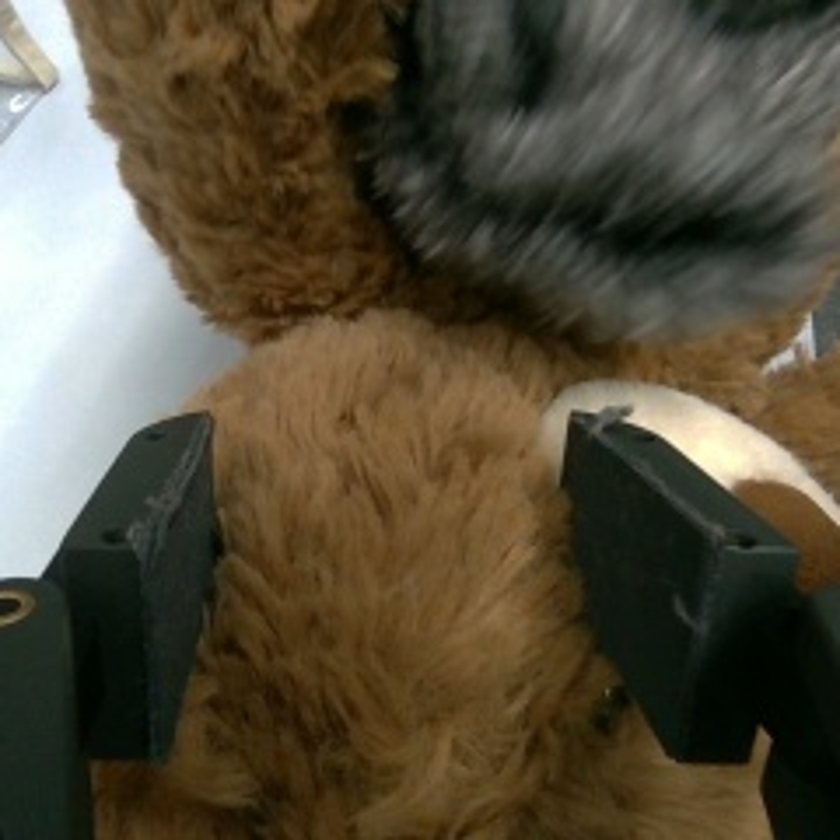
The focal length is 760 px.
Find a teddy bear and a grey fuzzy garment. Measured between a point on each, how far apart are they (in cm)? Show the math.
Teddy bear: pixel (505, 204), depth: about 11.5 cm
Grey fuzzy garment: pixel (607, 173), depth: about 10.8 cm
Difference across the image: about 1.3 cm
Depth difference = 11.5 - 10.8 = 0.7 cm
Total distance = sqrt(difference across the image^2 + depth difference^2) = sqrt(1.3^2 + 0.7^2) = 1.5 cm
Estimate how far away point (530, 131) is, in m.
0.11
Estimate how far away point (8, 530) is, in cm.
20.8
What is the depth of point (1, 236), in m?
0.27
